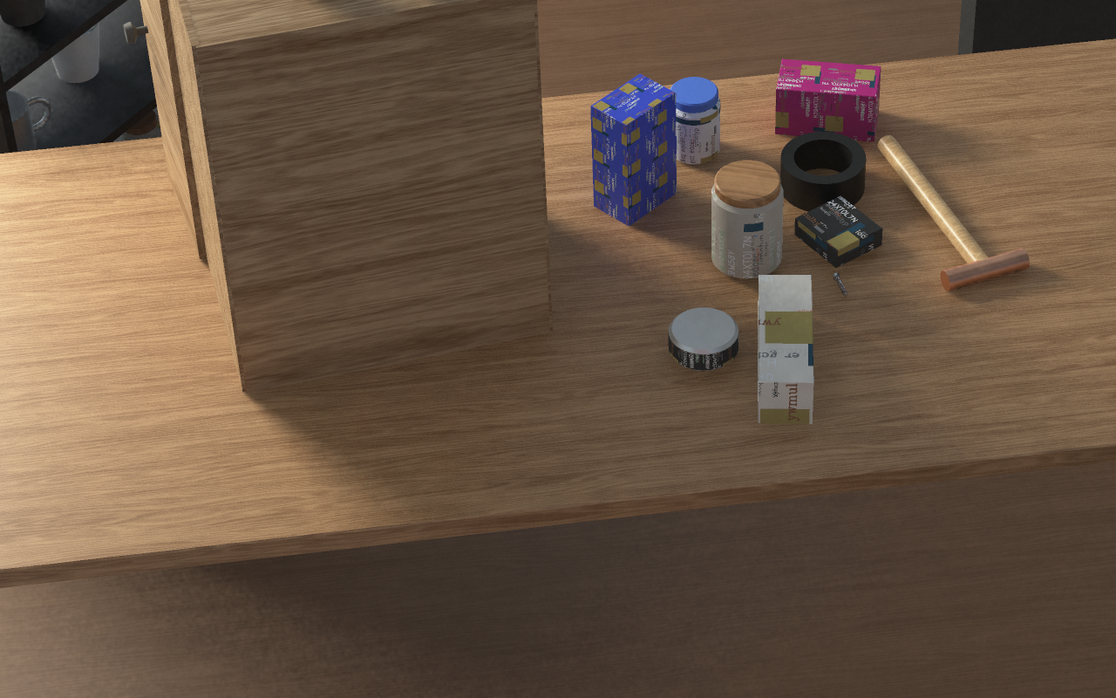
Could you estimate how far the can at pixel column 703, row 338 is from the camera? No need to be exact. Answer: ~3.4 m.
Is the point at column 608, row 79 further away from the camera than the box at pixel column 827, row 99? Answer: Yes.
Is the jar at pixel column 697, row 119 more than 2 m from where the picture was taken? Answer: Yes.
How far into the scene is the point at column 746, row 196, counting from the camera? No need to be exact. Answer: ~3.5 m.
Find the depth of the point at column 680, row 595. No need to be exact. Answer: ~4.3 m.
